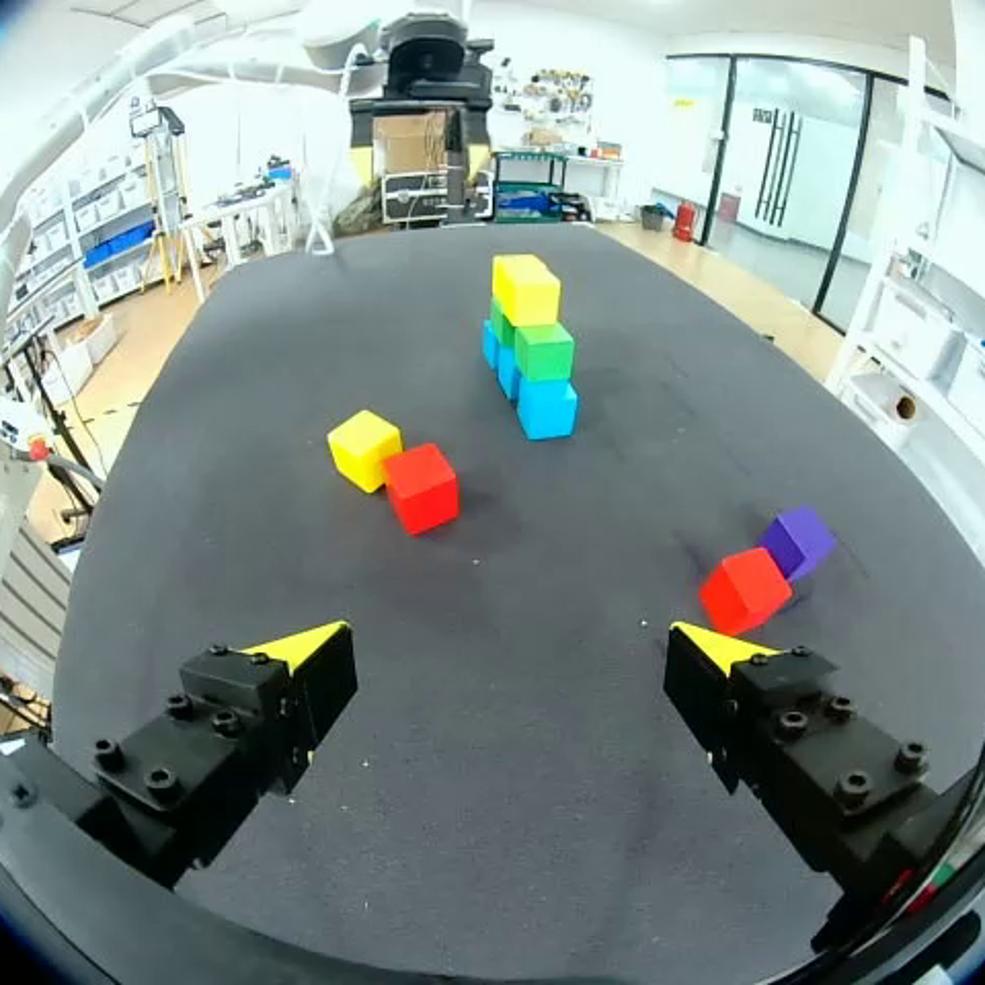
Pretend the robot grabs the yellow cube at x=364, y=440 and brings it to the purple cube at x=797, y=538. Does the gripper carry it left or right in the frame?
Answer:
Right.
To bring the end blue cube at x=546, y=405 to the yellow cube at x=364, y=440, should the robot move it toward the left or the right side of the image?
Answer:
Left.
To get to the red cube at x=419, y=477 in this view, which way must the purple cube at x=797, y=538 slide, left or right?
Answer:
Left.
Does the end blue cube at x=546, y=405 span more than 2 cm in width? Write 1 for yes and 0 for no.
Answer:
1
